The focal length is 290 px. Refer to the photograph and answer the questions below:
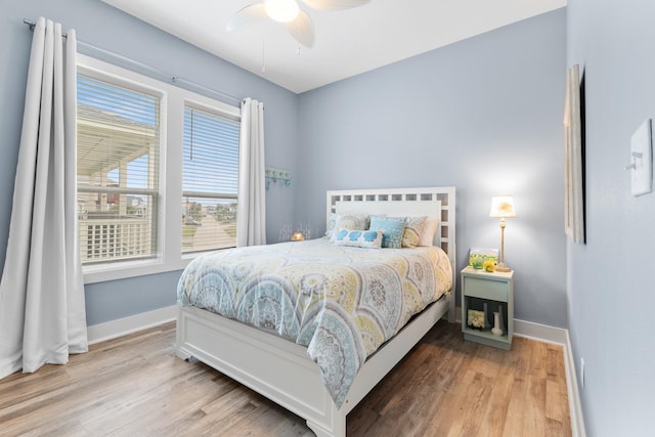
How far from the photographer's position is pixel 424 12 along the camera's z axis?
8.72 feet

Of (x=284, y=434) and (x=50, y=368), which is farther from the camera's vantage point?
(x=50, y=368)

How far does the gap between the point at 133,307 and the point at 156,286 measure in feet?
0.87

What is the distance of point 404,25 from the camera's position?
2.83 meters

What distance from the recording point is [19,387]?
1.88 meters

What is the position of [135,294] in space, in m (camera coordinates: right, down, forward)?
(-1.84, 0.73, 2.81)

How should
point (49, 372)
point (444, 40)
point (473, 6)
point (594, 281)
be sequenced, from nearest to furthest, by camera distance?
point (594, 281)
point (49, 372)
point (473, 6)
point (444, 40)

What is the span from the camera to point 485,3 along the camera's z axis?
2537 mm

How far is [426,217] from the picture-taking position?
298 cm

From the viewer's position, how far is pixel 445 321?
302 cm

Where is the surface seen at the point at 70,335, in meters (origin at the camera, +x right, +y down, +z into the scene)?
(-2.04, 0.92, 2.32)

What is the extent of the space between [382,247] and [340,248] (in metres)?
0.41

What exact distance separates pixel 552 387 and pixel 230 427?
2.00m

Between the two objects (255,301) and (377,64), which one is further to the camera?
(377,64)

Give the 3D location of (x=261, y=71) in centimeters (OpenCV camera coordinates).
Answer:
(-85, -190, 378)

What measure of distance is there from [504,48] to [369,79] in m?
1.49

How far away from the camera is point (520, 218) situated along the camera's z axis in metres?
2.74

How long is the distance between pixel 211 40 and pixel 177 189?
163cm

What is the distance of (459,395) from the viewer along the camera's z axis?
1.82 meters

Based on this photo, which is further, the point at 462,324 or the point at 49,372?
the point at 462,324

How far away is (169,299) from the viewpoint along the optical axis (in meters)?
3.07

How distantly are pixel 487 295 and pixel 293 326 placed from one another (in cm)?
182

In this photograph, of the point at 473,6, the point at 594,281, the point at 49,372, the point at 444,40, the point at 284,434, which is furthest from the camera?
the point at 444,40
